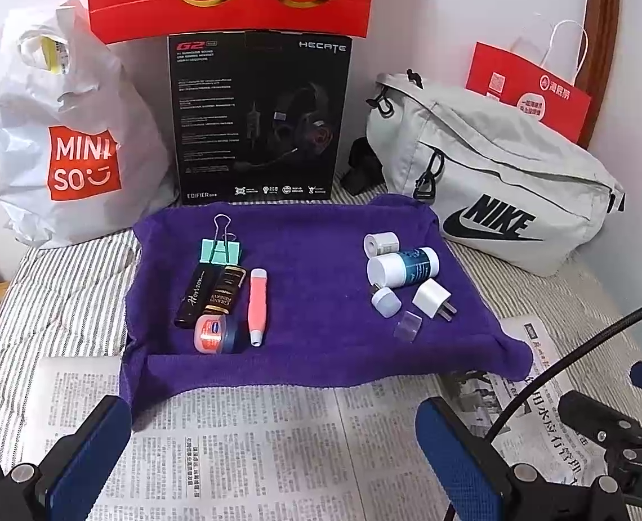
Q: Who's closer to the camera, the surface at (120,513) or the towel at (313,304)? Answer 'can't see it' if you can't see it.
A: surface at (120,513)
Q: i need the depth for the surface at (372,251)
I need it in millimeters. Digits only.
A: 396
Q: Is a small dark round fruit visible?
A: nope
